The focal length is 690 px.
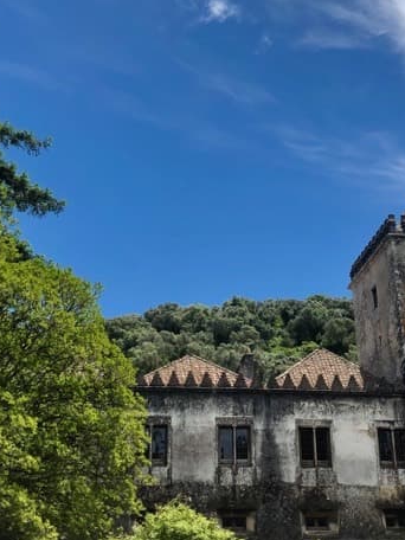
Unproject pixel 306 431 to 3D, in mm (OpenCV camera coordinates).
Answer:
(4254, 6546, 28509)

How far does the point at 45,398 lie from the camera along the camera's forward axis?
18372 mm

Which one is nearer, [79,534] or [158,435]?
[79,534]

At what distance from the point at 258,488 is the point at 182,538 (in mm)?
5208

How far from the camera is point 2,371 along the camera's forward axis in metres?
17.6

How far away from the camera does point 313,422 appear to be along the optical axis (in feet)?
93.8

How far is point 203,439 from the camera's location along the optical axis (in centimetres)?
2787

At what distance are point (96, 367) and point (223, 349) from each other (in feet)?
187

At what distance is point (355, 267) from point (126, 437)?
19029 mm

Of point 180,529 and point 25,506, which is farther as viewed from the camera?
point 180,529

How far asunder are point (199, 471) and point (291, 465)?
3.68 metres

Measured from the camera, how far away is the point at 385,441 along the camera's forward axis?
28.7m

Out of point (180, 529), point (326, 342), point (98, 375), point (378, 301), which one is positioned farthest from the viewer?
point (326, 342)

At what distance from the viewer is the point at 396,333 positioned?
30.6m

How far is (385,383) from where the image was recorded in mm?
30620

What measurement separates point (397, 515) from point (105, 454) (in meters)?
14.4

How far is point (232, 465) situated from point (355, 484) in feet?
16.4

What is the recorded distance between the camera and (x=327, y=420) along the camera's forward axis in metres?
28.7

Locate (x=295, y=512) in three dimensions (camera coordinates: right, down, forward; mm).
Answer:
(3624, 9296, 27292)

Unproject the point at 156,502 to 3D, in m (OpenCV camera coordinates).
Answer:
(-1.69, 8.76, 27.02)

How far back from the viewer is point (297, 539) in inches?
1059

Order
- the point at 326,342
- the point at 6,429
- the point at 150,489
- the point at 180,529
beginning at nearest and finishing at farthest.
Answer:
1. the point at 6,429
2. the point at 180,529
3. the point at 150,489
4. the point at 326,342
